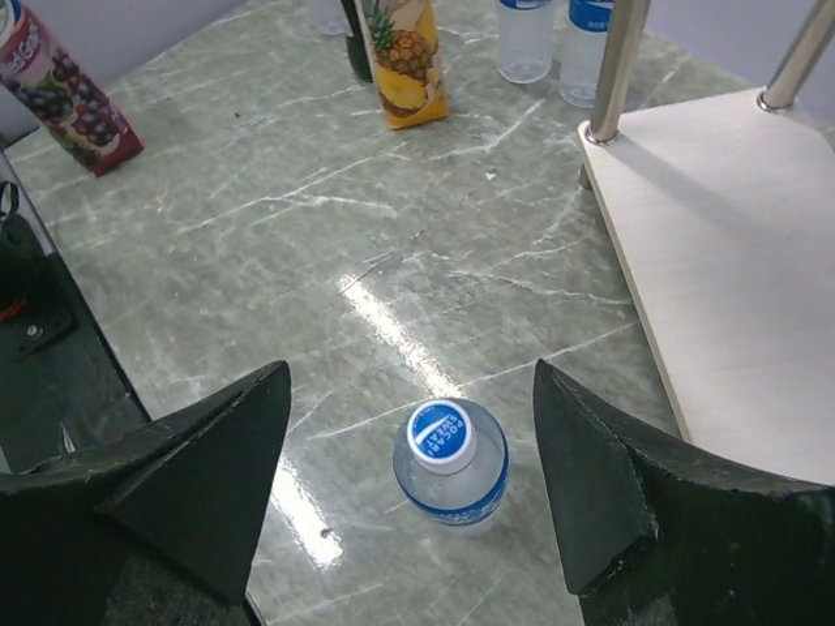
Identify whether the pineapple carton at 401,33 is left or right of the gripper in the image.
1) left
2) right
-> 1
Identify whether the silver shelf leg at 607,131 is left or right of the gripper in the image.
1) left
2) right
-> 2
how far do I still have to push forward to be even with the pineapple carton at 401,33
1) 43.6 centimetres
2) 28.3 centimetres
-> 1
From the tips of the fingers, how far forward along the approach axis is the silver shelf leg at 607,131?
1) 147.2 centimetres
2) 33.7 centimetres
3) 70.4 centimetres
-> 2
